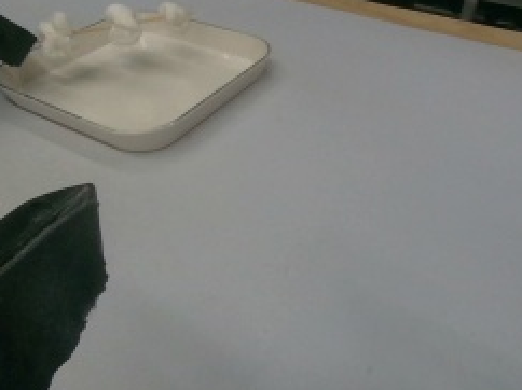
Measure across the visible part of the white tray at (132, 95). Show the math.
Actual span ≈ 16.4 cm
Opposite edges: (1, 86), (244, 86)
Span in the image = 244 - 1 = 243 px
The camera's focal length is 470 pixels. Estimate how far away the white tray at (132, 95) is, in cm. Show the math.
Distance = focal length · actual span / span in the image = 470 · 16.4 / 243 = 31.7 cm
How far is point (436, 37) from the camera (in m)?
0.407
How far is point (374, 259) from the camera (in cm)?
21.4
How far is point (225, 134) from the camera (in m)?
0.289
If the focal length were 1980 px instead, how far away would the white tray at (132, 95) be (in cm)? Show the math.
Distance = focal length · actual span / span in the image = 1980 · 16.4 / 243 = 133.6 cm
